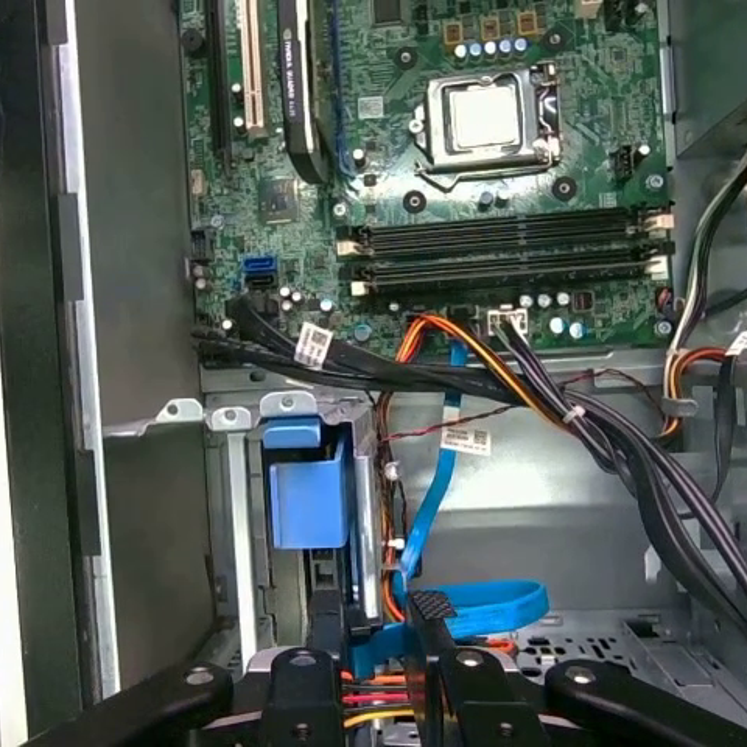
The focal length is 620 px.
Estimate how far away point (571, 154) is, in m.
0.310
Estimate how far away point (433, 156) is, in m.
0.315
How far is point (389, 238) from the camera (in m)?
0.316
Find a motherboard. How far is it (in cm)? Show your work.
Location: (403, 159)
Edges: (190, 179), (666, 167)
Apparent span = √((666 − 190)² + (179 − 167)²) = 476 px
Physical span ≈ 24.5 cm
Depth = focal length × physical span ÷ apparent span = 620 × 24.5 ÷ 476 = 31.9 cm
